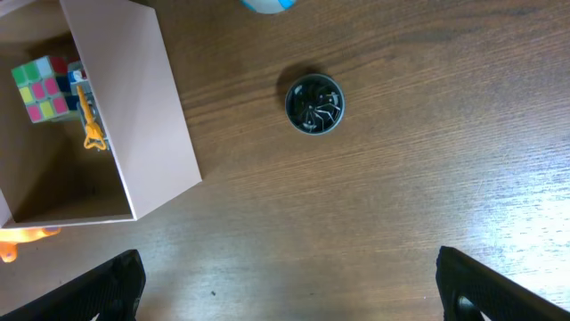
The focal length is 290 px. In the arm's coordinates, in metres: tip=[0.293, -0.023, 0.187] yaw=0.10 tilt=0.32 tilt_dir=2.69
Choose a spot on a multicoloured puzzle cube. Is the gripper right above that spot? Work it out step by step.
Multicoloured puzzle cube: pixel (40, 76)
Spot straight below the gripper: (339, 144)
Error right in the picture ≈ -0.289 m
Error up in the picture ≈ 0.063 m
Picture right, in the arm's axes = (cos(yaw), sin(yaw)) = (cos(0.10), sin(0.10)) = (0.995, 0.100)
Picture up, in the arm's axes = (-sin(yaw), cos(yaw)) = (-0.100, 0.995)
Move = error right × picture right + error up × picture up = -0.289 × (0.995, 0.100) + 0.063 × (-0.100, 0.995) = (-0.294, 0.034) m
Target = tip + move = (0.293, -0.023) + (-0.294, 0.034) = (-0.001, 0.011) m
Length of the move = √((-0.294)² + 0.034²) = 0.296 m
Lined up (within 0.02 m)? 0.296 ≥ 0.02, so no
